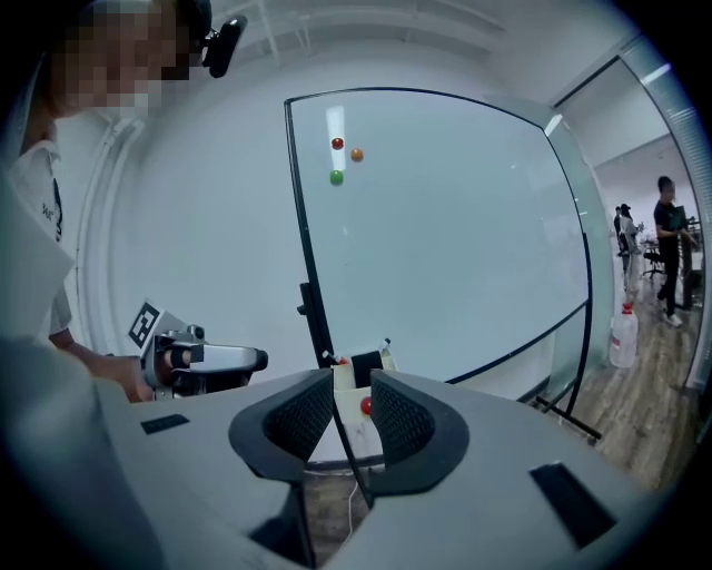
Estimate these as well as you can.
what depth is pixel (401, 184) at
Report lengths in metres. 0.348 metres
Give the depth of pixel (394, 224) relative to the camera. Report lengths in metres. 0.351 metres
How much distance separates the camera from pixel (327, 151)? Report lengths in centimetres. 34.3 centimetres
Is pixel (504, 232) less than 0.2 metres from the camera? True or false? false
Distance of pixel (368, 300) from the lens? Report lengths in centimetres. 35.4 centimetres
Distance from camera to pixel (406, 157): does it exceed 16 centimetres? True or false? true
